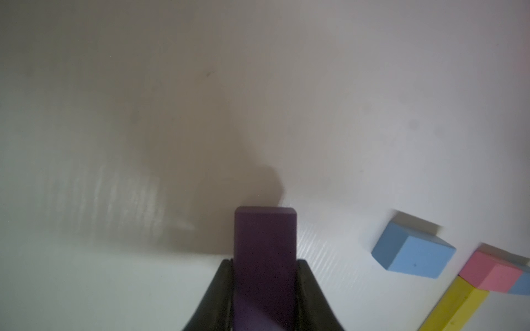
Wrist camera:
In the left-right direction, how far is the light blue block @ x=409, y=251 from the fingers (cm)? 9.7 cm right.
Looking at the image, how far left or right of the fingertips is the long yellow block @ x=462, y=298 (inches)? 7.4 in right.
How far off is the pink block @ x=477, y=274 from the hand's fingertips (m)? Approximately 0.216 m.
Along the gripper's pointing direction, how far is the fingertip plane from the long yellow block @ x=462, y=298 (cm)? Approximately 4.0 cm.
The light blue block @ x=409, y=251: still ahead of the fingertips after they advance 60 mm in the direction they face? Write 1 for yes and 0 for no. 0
